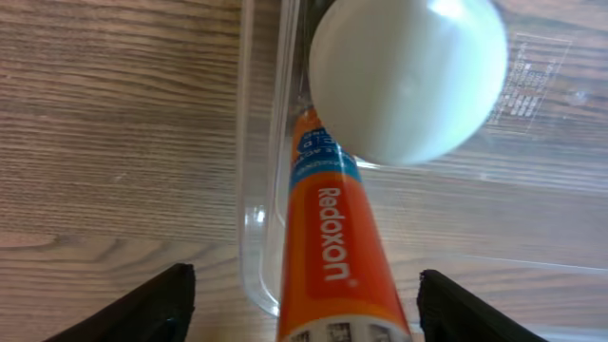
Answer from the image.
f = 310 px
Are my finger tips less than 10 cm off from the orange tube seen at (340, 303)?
Yes
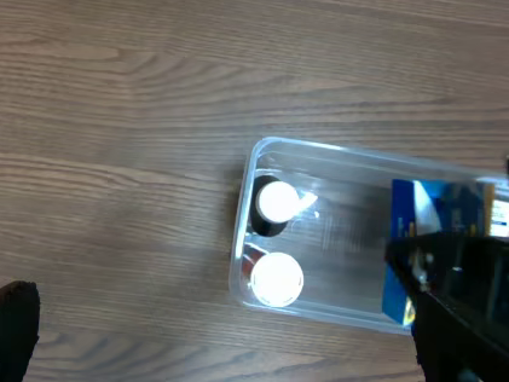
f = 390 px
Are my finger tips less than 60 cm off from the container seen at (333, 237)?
Yes
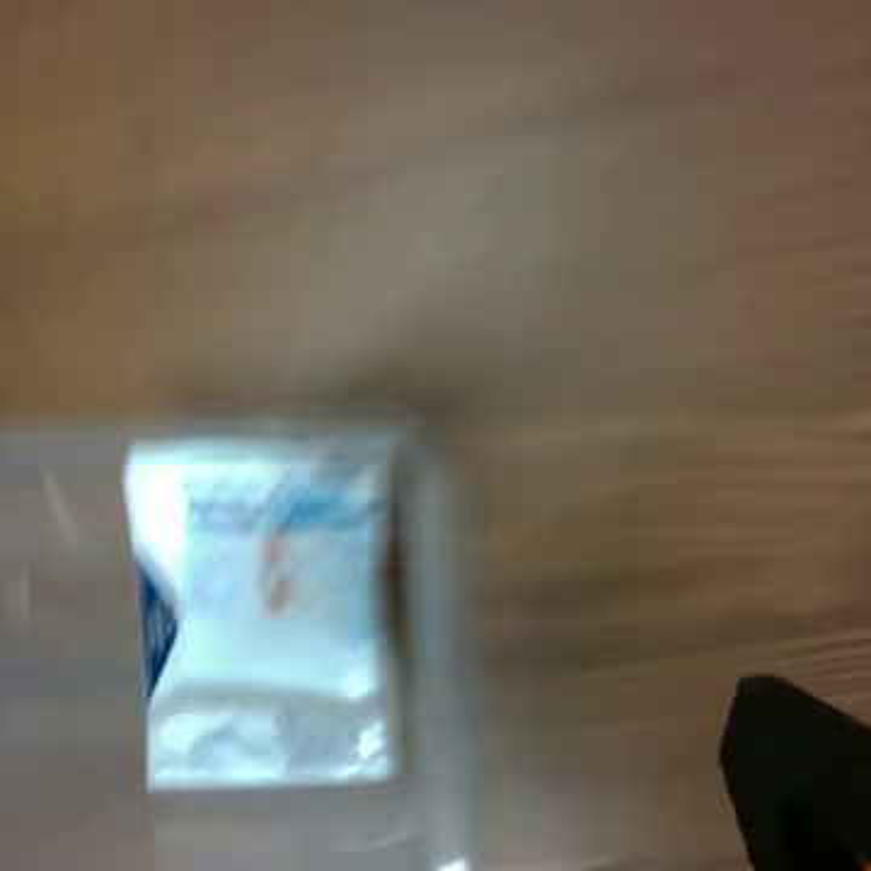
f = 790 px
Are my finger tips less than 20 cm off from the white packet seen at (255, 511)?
Yes
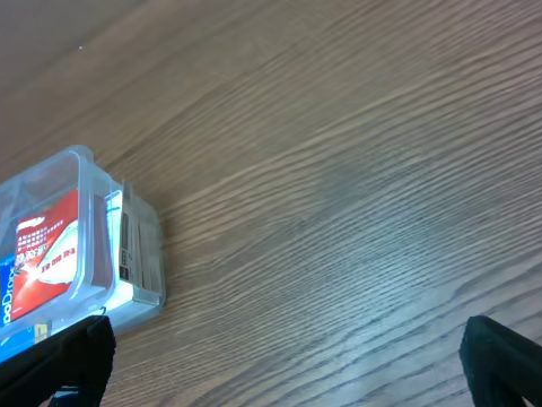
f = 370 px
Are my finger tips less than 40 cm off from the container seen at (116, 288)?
Yes
